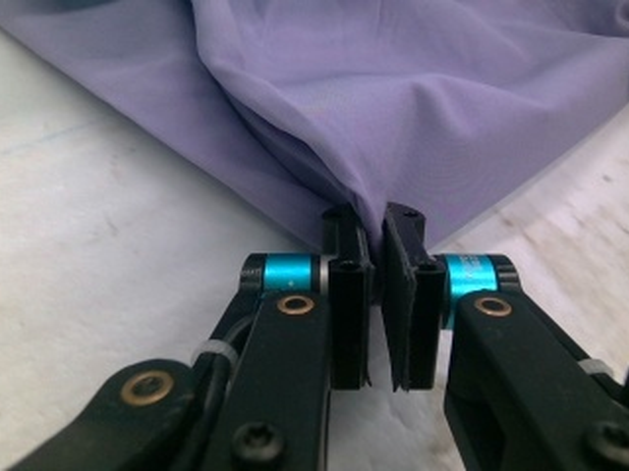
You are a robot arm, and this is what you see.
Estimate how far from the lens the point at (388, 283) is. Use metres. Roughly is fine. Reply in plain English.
The point at (388, 283) sits 0.09 meters from the camera.

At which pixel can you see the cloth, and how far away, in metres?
(407, 99), 0.12 meters

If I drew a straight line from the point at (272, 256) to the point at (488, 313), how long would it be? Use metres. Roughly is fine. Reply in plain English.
A string stretched from the point at (272, 256) to the point at (488, 313) would measure 0.04 meters.

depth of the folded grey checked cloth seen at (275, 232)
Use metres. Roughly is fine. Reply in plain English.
I don't see a folded grey checked cloth.

